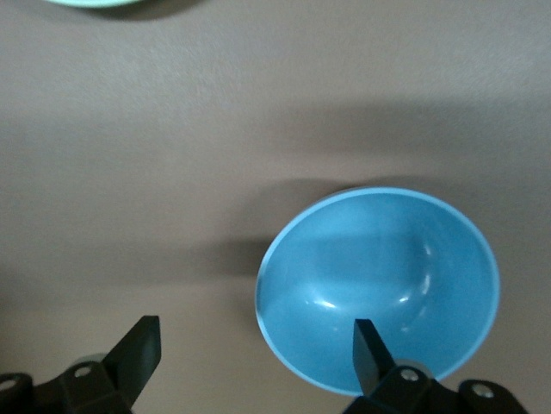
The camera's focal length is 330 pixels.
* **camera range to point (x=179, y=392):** 28.5 cm
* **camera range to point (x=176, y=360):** 27.4 cm
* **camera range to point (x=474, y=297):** 19.8 cm
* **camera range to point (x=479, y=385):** 9.7 cm
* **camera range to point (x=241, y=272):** 24.7 cm
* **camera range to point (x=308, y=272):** 23.6 cm
